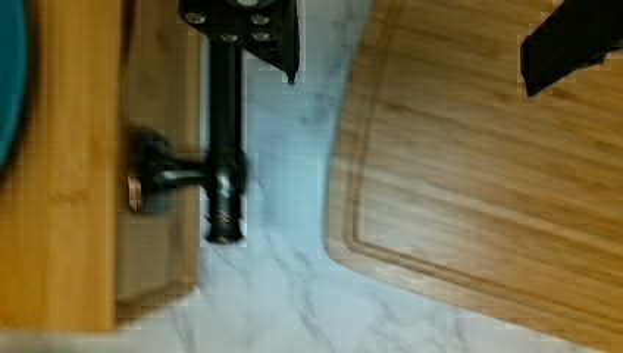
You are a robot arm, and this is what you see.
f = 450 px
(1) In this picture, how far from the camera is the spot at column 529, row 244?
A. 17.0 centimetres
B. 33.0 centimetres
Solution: B
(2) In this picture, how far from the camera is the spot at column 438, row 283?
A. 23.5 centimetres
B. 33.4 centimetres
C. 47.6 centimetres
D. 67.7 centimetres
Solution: B
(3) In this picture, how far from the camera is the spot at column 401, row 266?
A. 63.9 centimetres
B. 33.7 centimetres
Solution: B
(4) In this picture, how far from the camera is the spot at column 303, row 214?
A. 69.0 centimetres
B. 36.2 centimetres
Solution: B
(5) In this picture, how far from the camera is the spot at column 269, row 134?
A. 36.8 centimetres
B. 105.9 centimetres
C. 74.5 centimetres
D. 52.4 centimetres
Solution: A
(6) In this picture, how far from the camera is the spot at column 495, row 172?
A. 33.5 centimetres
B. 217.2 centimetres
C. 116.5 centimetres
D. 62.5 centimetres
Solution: A
